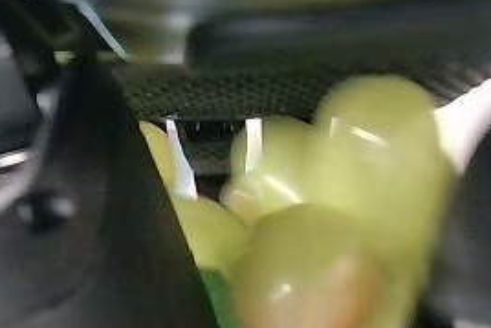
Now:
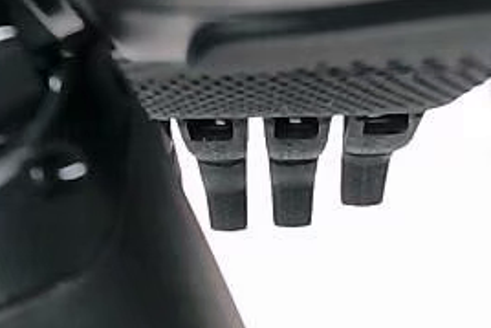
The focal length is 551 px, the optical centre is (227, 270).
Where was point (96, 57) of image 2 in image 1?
on the gripper
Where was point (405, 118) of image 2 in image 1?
on the gripper
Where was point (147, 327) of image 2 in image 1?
on the gripper
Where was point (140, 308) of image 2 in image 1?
on the gripper
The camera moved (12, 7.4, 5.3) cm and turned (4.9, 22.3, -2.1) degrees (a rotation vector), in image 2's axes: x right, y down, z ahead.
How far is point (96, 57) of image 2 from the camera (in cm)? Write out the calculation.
In image 1: it moves with the camera, so can't triangulate
Depth by eye ≈ 6.0 cm
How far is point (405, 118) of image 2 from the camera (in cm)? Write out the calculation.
In image 1: it moves with the camera, so can't triangulate
Depth by eye ≈ 11.2 cm
